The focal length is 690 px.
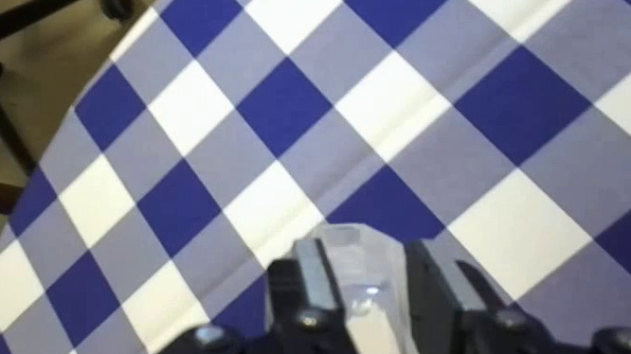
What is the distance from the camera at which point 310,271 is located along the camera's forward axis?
0.151m

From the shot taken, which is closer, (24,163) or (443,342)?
(443,342)

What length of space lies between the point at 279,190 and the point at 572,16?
15.8 centimetres

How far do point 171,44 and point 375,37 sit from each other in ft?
0.419

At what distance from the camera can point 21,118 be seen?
4.688ft

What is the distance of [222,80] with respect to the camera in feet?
1.296

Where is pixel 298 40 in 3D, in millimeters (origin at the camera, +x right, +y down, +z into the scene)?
(-10, -74, 382)

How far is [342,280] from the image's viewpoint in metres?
0.183

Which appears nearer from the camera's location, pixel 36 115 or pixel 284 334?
pixel 284 334

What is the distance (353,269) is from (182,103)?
0.796 feet

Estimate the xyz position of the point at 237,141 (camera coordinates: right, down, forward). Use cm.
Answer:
(-4.4, -2.0, 38.2)

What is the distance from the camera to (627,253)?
0.978 ft

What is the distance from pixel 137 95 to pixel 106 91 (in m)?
0.025

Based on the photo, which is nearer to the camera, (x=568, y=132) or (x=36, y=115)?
(x=568, y=132)

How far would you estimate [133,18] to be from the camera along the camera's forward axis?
53.54 inches

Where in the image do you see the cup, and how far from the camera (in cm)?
(368, 257), 19.1 cm

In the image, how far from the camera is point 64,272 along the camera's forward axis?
1.340 ft

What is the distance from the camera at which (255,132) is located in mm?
379
